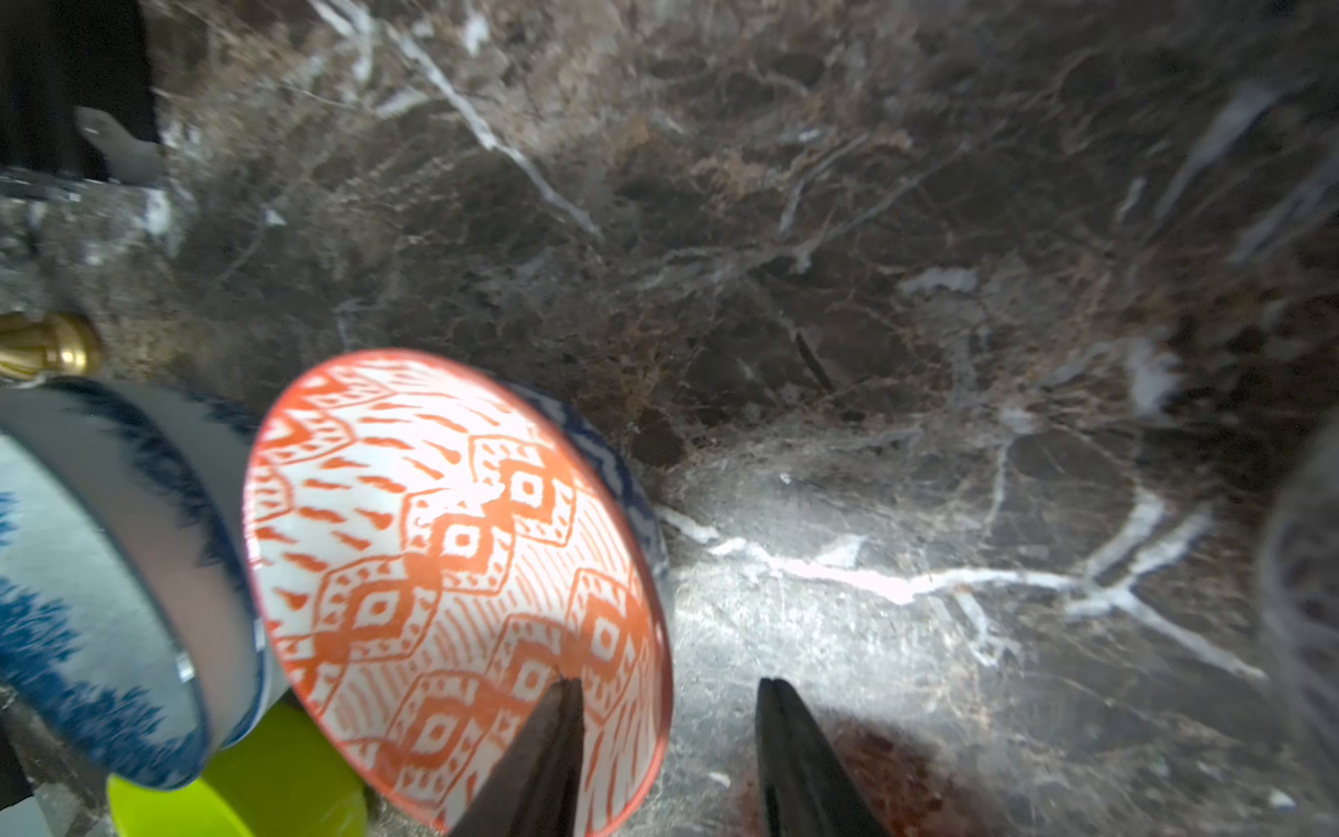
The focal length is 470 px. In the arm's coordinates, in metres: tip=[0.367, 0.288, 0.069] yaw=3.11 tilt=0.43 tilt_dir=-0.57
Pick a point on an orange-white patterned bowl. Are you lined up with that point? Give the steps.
Orange-white patterned bowl: pixel (453, 570)
Spot straight below the gripper: (665, 698)
Offset right in the picture ≈ -0.076 m
Offset up in the picture ≈ -0.001 m
Picture right, in the arm's axes = (cos(yaw), sin(yaw)) = (cos(3.11), sin(3.11)) = (-1.000, 0.032)
Picture up, in the arm's axes = (-sin(yaw), cos(yaw)) = (-0.032, -1.000)
Move = offset right × picture right + offset up × picture up = -0.076 × (-1.000, 0.032) + (-0.001) × (-0.032, -1.000) = (0.076, -0.001) m
Target = tip + move = (0.367, 0.288) + (0.076, -0.001) = (0.443, 0.287) m
Length of the move = √(0.076² + (-0.001)²) = 0.076 m
Lined up (within 0.02 m)? 0.076 ≥ 0.02, so no
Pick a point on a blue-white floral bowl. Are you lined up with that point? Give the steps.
Blue-white floral bowl: pixel (146, 684)
Spot straight below the gripper: (665, 698)
Offset right in the picture ≈ -0.193 m
Offset up in the picture ≈ -0.052 m, ignoring height (the point only appears above the landing spot because of the viewpoint)
Picture right, in the arm's axes = (cos(yaw), sin(yaw)) = (cos(3.11), sin(3.11)) = (-1.000, 0.032)
Picture up, in the arm's axes = (-sin(yaw), cos(yaw)) = (-0.032, -1.000)
Move = offset right × picture right + offset up × picture up = -0.193 × (-1.000, 0.032) + (-0.052) × (-0.032, -1.000) = (0.195, 0.046) m
Target = tip + move = (0.367, 0.288) + (0.195, 0.046) = (0.562, 0.334) m
Length of the move = √(0.195² + 0.046²) = 0.200 m
Lined up (within 0.02 m)? 0.200 ≥ 0.02, so no
